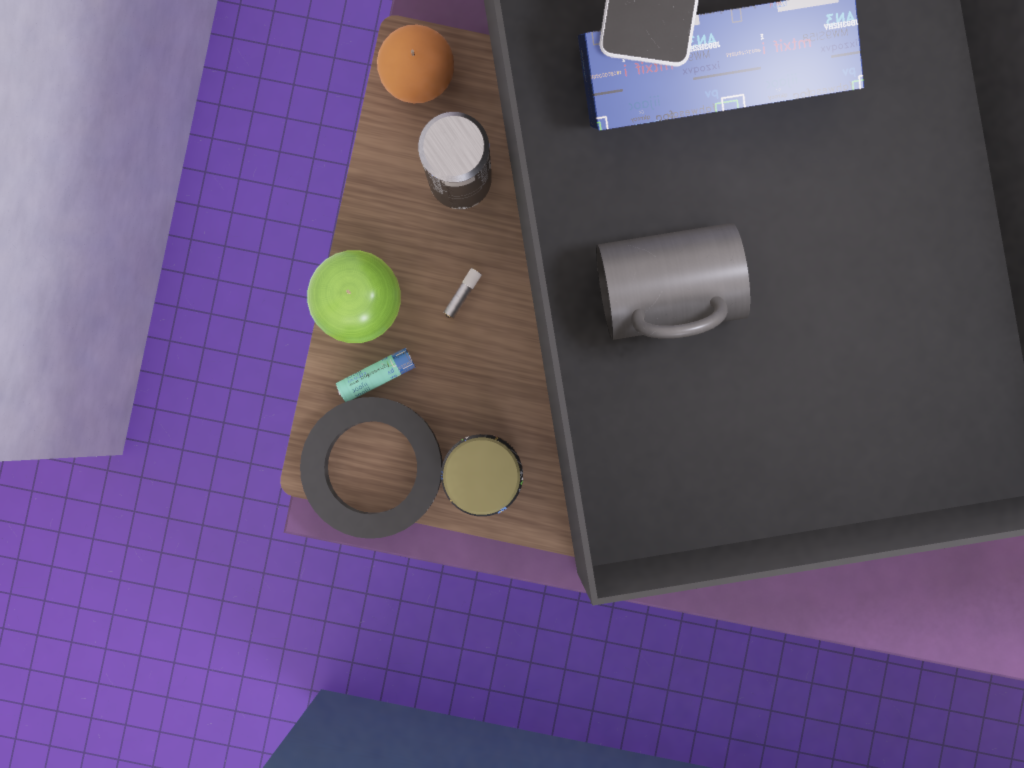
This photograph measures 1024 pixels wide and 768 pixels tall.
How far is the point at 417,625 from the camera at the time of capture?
72.76 inches

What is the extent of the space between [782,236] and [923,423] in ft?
0.64

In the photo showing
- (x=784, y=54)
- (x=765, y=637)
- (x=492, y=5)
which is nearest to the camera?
(x=492, y=5)

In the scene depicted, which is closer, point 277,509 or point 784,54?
point 784,54

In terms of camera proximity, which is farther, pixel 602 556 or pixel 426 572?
pixel 426 572

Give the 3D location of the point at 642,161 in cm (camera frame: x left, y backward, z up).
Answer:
(-10.9, -117.3, 18.7)

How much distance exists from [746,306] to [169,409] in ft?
3.25

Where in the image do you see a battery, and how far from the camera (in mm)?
(462, 293), 1161 mm

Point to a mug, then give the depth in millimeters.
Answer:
(673,282), 1092 millimeters

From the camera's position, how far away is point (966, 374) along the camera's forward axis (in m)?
1.17

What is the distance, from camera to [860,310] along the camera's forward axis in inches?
46.02

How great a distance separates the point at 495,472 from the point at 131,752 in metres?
1.02

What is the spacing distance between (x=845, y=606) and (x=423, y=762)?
1.962 feet

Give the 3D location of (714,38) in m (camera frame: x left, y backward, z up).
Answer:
(-0.159, -1.098, 0.271)

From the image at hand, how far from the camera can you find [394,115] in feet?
3.86

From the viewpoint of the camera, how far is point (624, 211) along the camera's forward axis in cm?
117.2

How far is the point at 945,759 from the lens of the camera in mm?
1842

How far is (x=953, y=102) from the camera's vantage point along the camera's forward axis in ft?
3.86

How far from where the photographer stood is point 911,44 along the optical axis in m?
1.18
